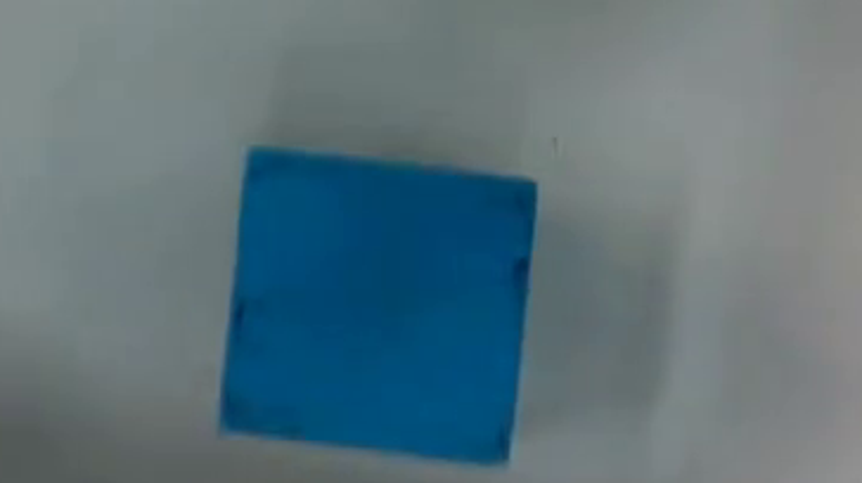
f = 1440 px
Exceeds 2.7 cm in width: the blue block? Yes or no?
Answer: Yes
